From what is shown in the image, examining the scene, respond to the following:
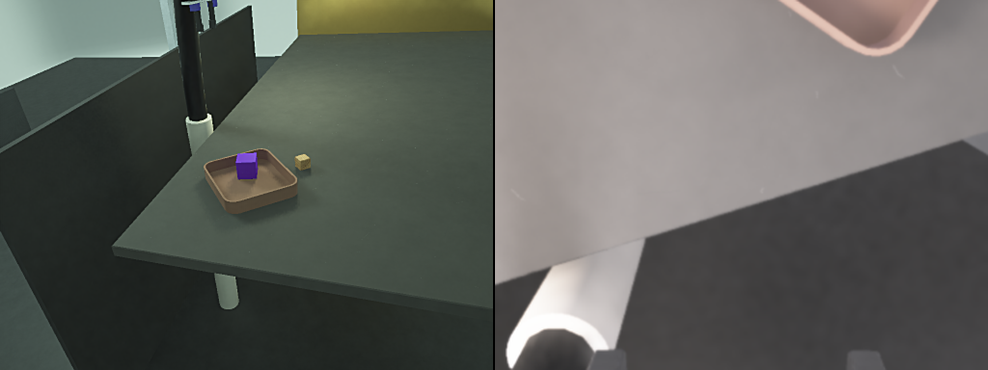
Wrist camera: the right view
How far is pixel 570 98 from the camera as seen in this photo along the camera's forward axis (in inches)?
17.23

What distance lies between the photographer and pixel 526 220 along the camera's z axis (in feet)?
1.533

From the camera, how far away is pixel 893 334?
0.716 meters

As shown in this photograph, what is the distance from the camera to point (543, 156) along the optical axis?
45.1 centimetres

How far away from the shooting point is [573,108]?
0.440 m

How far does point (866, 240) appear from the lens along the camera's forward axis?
969mm

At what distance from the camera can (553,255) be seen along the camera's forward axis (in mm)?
478

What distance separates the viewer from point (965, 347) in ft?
2.149

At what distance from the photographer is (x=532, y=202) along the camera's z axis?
462mm
